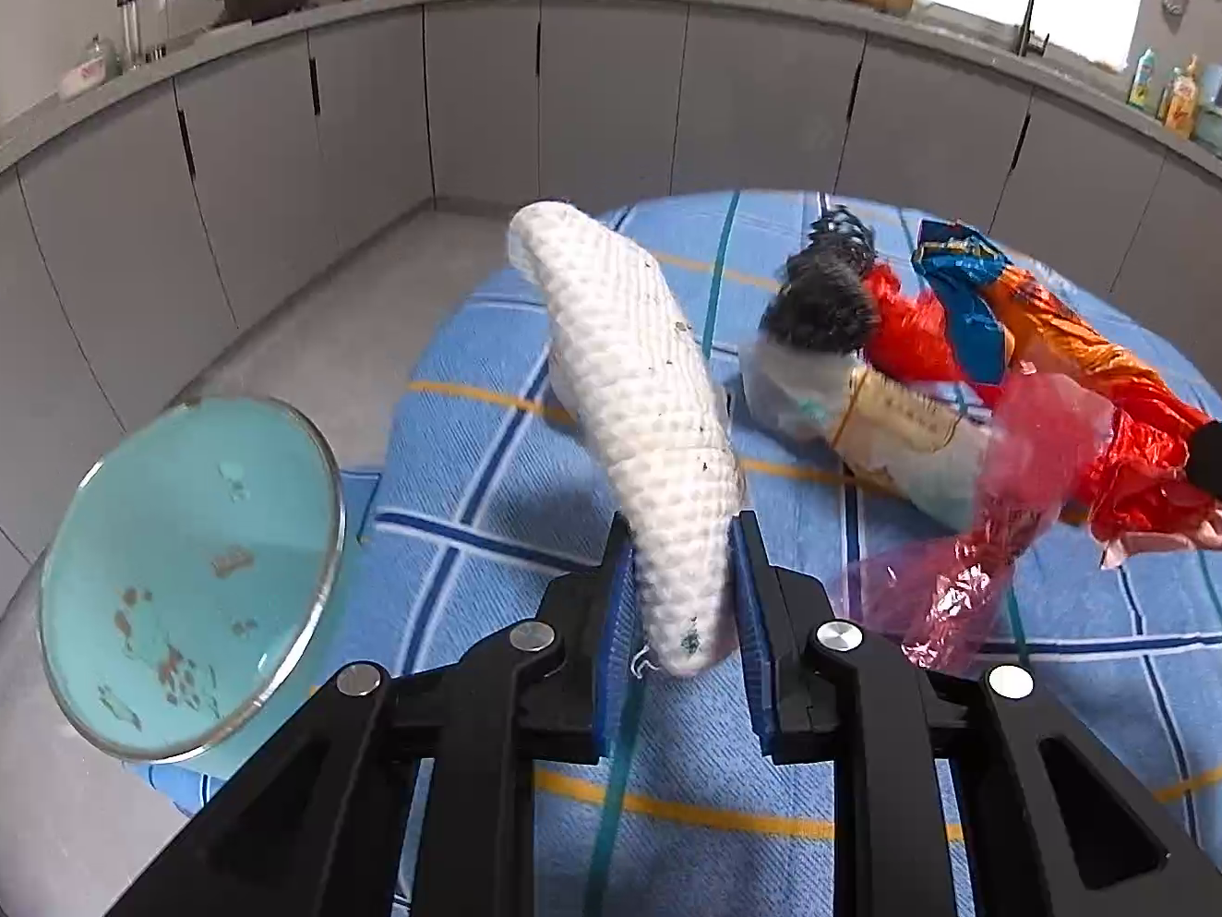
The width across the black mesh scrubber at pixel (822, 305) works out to 4.2 centimetres.
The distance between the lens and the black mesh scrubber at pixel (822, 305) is 22.5 centimetres.
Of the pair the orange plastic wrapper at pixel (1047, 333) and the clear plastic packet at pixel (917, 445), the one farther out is the clear plastic packet.
